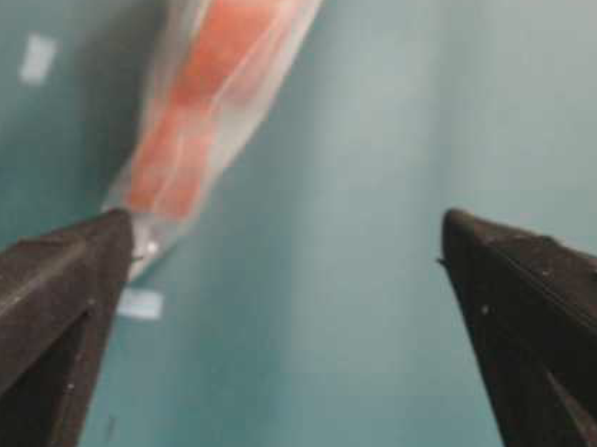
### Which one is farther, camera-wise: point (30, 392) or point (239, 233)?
point (239, 233)

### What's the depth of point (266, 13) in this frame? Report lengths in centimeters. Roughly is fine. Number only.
20

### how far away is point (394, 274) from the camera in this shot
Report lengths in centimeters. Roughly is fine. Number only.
29

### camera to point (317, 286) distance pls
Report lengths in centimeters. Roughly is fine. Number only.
28

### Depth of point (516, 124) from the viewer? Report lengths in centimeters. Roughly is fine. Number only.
33

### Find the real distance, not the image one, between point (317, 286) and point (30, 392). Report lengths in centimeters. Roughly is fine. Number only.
16

